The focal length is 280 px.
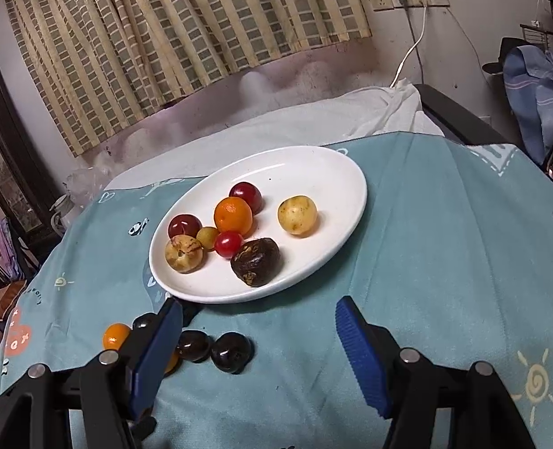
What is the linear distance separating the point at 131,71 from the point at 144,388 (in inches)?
43.84

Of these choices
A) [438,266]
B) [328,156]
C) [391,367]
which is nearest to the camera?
[391,367]

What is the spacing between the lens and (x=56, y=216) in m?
0.883

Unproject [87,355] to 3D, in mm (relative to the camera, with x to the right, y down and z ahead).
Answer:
(-225, 158, 247)

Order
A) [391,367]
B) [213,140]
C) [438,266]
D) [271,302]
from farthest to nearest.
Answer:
[213,140], [271,302], [438,266], [391,367]

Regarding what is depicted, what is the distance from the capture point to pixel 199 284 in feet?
0.888

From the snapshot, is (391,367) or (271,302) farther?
(271,302)

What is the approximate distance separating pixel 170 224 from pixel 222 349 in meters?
0.178

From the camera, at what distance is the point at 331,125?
47.1cm

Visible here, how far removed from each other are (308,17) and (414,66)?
0.455 metres

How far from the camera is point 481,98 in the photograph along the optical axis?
2.859 feet

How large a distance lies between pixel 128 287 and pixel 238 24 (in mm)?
892

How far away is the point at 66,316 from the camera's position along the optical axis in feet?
1.022

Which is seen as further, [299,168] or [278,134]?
[278,134]

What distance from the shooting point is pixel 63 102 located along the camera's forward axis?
38.16 inches

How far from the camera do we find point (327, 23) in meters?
0.730

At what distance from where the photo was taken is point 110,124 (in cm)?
105.9

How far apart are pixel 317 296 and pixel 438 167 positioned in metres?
0.191

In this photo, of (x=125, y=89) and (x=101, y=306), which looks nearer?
(x=101, y=306)

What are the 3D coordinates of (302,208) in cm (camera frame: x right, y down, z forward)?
(2.5, -1.5, 26.2)

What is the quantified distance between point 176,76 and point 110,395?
101.0 centimetres

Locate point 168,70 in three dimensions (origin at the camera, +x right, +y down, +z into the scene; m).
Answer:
(-0.377, -0.557, 0.824)

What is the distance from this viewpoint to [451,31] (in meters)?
0.727
